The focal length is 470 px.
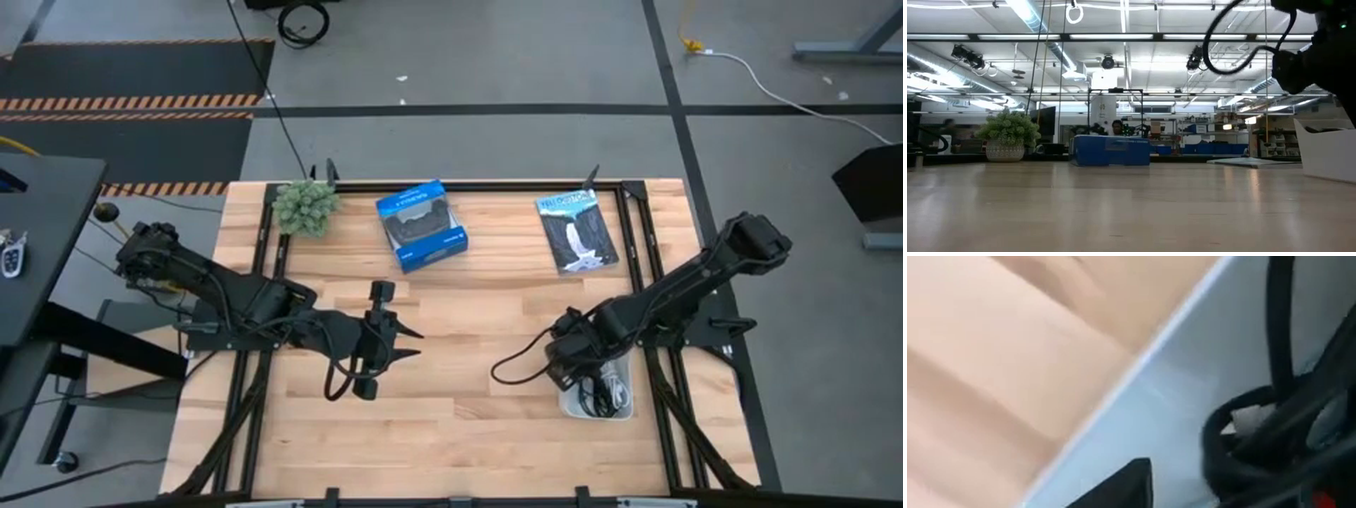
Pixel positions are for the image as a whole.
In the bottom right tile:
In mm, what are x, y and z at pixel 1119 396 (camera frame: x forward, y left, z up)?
(153, 3, -5)

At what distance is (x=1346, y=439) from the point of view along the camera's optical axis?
9.4cm

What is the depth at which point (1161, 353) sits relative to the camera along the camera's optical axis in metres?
0.14

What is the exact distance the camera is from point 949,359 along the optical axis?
160mm

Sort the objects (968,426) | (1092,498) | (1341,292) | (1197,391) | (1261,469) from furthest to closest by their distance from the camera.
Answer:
(968,426)
(1197,391)
(1341,292)
(1261,469)
(1092,498)

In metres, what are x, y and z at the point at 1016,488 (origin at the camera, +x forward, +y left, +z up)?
(0.176, 0.041, -0.039)

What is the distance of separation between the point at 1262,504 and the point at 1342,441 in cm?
2.3

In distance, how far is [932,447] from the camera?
176mm

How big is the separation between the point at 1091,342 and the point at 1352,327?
80 mm

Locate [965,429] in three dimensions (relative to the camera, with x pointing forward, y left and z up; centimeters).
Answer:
(17.0, 5.6, -1.6)

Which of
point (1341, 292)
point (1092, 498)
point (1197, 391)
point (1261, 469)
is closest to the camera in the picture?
point (1092, 498)

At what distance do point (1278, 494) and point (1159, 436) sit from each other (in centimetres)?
6.1

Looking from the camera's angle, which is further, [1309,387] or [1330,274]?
[1330,274]

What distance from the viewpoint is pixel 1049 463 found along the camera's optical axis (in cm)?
16.9

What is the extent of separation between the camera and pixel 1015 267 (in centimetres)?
14.3

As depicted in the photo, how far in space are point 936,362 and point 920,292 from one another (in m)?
0.02

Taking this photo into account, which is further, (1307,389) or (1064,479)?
(1064,479)

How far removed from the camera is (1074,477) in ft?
0.55

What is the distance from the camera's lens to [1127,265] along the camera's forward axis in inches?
5.35

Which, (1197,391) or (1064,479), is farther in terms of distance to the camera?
(1064,479)

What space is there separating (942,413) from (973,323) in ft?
0.12

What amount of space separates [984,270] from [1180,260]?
0.06 meters

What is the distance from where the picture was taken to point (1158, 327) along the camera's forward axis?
0.463 ft
